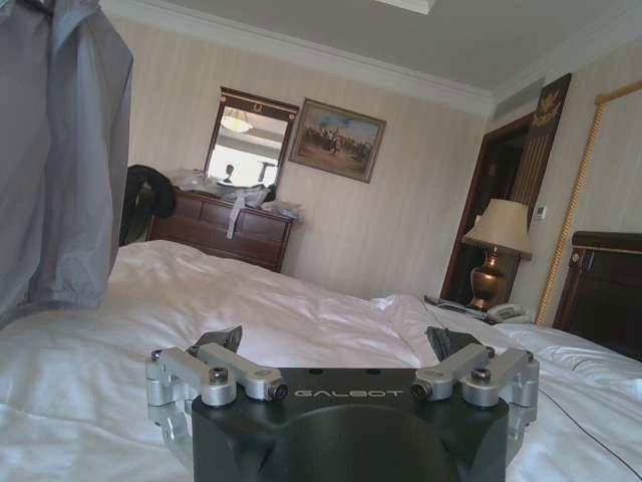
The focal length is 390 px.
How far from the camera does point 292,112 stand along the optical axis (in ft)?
12.20

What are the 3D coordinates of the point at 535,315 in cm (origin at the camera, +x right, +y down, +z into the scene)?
(131.5, 43.4, 234.1)

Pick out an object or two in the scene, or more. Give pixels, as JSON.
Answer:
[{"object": "jacket", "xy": [59, 151]}]

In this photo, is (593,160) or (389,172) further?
(389,172)

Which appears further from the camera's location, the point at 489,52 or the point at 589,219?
the point at 489,52

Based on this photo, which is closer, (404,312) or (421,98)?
(404,312)

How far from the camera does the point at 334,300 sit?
63.73 inches

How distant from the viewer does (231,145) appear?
3712mm

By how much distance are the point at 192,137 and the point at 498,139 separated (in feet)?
9.37

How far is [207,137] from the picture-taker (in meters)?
3.75

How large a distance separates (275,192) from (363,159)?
91.4cm

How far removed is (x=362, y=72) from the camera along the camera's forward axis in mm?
3770

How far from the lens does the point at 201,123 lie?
374.5cm

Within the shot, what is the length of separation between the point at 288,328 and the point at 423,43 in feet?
10.01

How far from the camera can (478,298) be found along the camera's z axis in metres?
2.58

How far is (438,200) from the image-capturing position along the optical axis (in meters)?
3.87

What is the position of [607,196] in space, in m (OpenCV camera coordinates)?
(1.522, -0.248, 2.029)

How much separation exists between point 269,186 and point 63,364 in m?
3.22
